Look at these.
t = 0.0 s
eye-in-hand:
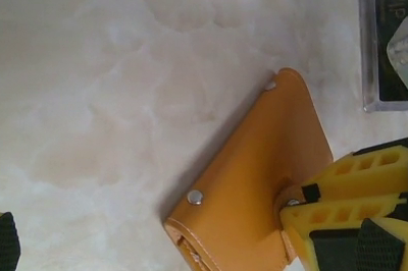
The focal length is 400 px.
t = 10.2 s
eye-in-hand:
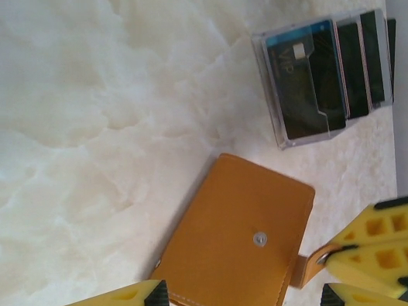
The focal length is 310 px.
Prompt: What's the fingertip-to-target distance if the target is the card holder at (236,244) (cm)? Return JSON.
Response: {"result_cm": 9.9}

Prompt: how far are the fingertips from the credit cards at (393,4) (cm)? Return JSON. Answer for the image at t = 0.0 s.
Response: {"result_cm": 25.4}

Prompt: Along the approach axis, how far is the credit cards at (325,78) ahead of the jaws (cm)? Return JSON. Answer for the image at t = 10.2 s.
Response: {"result_cm": 20.9}

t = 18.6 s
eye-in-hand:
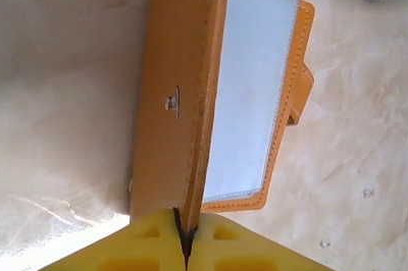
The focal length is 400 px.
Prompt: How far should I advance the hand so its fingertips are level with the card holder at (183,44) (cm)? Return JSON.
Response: {"result_cm": 2.5}

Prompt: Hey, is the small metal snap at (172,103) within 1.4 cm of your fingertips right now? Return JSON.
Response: {"result": false}

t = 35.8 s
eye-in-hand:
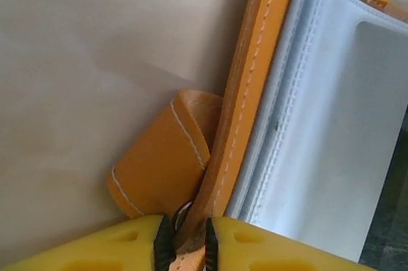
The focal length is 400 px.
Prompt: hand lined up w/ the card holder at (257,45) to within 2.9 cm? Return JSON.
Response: {"result": false}

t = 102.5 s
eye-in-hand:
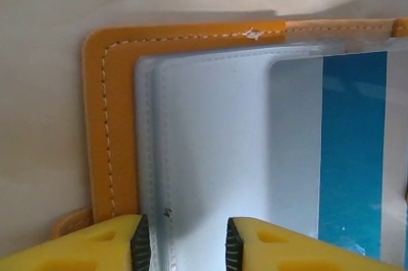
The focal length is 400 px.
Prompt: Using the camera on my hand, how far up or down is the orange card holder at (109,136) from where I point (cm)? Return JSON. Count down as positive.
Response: {"down_cm": -2.4}

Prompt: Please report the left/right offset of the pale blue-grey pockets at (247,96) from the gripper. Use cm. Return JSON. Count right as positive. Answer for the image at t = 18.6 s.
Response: {"right_cm": 2.6}

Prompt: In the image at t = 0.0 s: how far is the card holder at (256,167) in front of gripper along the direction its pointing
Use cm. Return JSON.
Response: {"result_cm": 8.5}

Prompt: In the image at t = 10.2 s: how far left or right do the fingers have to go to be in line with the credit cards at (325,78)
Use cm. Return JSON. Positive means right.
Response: {"right_cm": 7.0}

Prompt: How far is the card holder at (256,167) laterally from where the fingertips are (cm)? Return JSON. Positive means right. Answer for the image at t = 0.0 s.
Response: {"right_cm": 3.3}

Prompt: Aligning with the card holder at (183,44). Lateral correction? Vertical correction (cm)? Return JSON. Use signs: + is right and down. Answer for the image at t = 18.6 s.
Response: {"right_cm": -0.1, "down_cm": -3.8}

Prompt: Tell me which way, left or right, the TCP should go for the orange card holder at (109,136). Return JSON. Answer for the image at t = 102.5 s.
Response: {"result": "left"}

